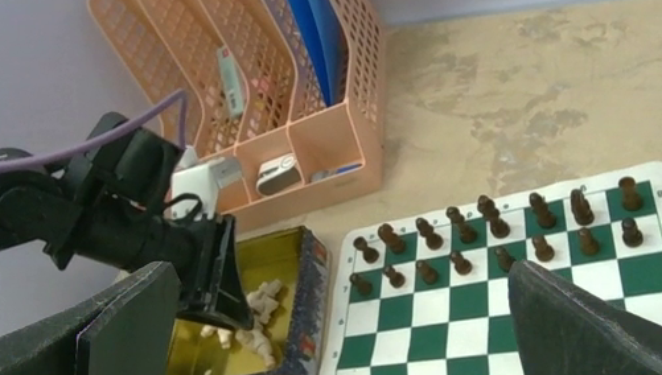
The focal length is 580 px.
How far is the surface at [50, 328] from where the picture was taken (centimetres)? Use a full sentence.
The distance from the camera to the surface at [50, 328] comes out to 9.8 cm.

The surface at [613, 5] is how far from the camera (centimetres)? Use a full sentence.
Relative to the camera, the surface at [613, 5] sits at a depth of 65.2 cm.

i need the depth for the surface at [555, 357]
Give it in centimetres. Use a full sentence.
The image puts the surface at [555, 357] at a depth of 11.3 cm.

